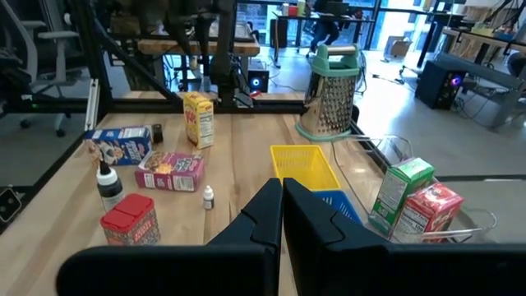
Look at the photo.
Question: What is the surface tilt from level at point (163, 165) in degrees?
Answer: About 2 degrees

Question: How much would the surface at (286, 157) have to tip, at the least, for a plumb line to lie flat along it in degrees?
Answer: About 18 degrees

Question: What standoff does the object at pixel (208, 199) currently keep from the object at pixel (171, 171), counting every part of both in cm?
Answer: About 4 centimeters

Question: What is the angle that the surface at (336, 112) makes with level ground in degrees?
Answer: About 87 degrees

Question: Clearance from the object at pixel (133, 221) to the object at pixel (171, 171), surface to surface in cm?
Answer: About 11 centimeters

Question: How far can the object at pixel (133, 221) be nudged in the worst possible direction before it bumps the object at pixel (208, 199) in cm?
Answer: About 9 centimeters

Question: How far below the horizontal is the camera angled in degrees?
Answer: About 32 degrees

